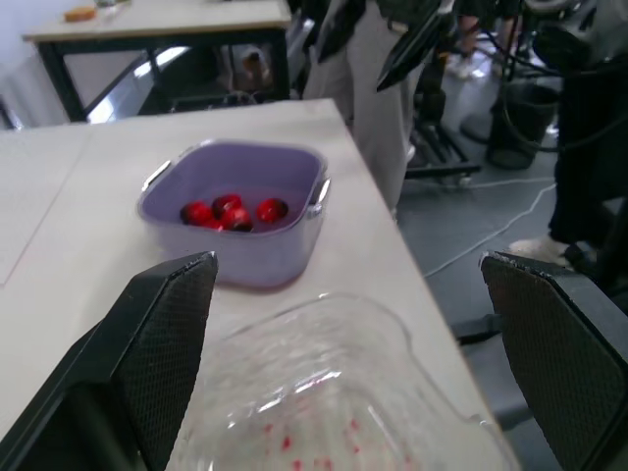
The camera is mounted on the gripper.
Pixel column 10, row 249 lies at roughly 39.5 centimeters from the camera.
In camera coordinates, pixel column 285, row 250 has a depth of 32.2 centimeters.
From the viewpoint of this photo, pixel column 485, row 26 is 32.8 centimeters away.
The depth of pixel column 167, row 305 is 7.0 centimeters.
